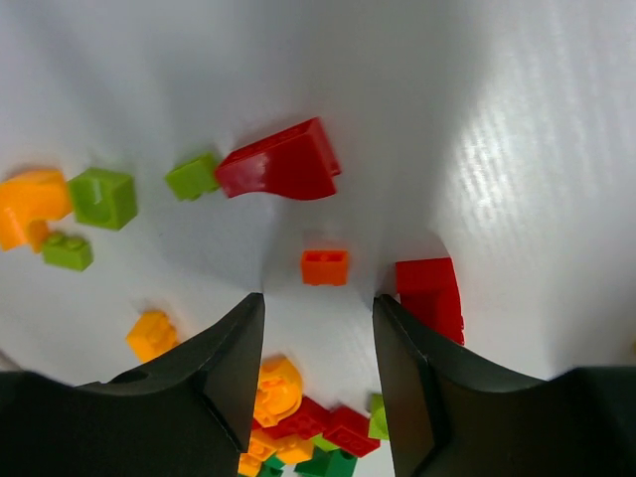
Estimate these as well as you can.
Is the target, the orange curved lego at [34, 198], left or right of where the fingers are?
Left

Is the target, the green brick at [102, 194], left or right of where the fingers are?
Left

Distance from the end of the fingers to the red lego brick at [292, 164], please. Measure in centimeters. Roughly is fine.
6 cm

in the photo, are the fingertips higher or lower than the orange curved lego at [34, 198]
Lower

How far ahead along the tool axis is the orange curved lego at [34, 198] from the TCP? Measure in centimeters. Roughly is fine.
2 cm

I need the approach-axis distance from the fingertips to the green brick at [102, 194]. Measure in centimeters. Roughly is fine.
2 cm

